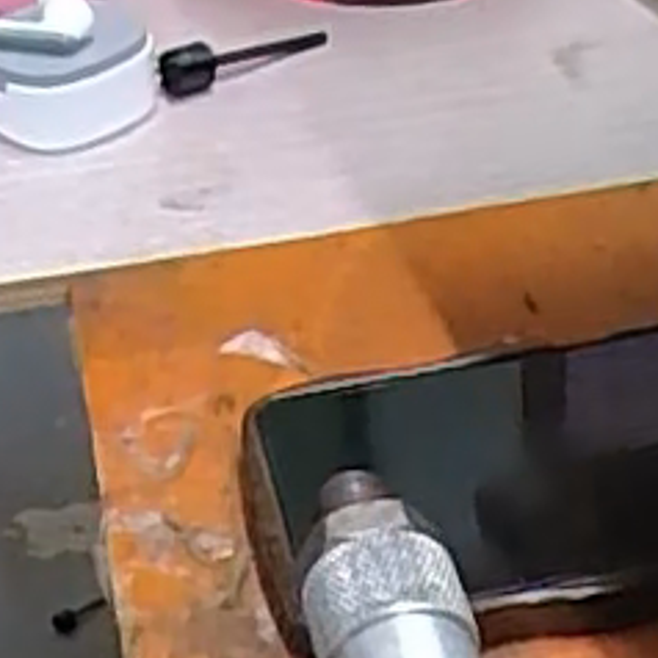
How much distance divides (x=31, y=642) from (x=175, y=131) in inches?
34.06

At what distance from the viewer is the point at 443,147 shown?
1.578 feet

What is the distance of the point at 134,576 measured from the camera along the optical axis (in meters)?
0.337

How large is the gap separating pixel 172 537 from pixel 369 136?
182 millimetres

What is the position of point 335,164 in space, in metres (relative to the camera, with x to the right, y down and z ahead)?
(0.002, -0.049, 0.471)

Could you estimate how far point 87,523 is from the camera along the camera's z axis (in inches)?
53.89

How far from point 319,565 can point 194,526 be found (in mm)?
112

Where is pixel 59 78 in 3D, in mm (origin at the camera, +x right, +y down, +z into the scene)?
(-83, -77, 476)

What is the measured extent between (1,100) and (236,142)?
0.074 m

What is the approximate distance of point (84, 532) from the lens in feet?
4.477

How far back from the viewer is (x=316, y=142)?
481mm

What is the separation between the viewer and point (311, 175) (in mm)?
466

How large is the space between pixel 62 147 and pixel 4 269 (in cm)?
6.3

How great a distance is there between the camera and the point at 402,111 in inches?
19.73

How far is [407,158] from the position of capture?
474mm

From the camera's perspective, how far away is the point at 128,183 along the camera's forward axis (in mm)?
465

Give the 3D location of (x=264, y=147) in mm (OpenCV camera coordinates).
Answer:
(-20, -56, 482)
